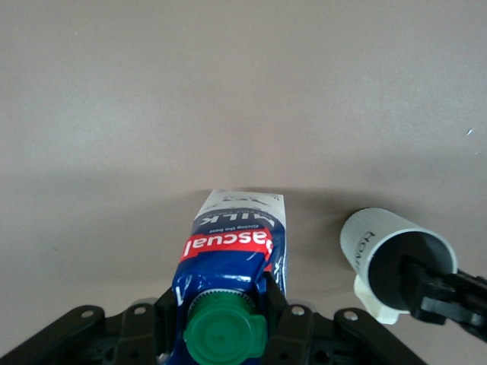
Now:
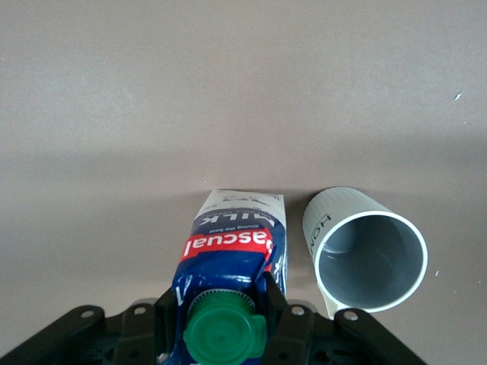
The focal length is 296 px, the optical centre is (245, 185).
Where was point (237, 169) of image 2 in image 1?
[284, 194]
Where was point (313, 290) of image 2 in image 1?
[348, 299]
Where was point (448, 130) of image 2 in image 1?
[463, 159]
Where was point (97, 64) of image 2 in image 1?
[166, 106]
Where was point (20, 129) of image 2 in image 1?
[96, 160]
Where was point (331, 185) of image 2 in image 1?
[364, 206]
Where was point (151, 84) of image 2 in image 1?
[212, 122]
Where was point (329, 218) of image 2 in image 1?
[372, 234]
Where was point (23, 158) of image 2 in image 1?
[97, 185]
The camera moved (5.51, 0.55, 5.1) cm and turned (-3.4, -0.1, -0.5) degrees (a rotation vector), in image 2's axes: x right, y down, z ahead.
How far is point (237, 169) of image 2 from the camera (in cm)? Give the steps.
In image 1: (284, 194)
Lens distortion: small
Corrected for the turn = (284, 194) rotated by (3.4, 0.1, 0.5) degrees = (285, 177)
Parallax in x = 285 - 237 = 48 px
Pixels from centre = 285 - 245 = 40 px
Depth = (focal length * move right - pixels from centre * move ahead) / parallax = (296 * 5.51 - 40 * 5.1) / 48 = (1630.96 - 204) / 48 = 1426.96 / 48 = 29.7 cm
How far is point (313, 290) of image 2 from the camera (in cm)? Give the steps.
In image 1: (348, 299)
Lens distortion: small
Corrected for the turn = (348, 299) rotated by (3.4, 0.1, 0.5) degrees = (346, 280)
Parallax in x = 346 - 313 = 33 px
Pixels from centre = 346 - 245 = 101 px
Depth = (focal length * move right - pixels from centre * move ahead) / parallax = (296 * 5.51 - 101 * 5.1) / 33 = (1630.96 - 515.1) / 33 = 1115.86 / 33 = 33.8 cm
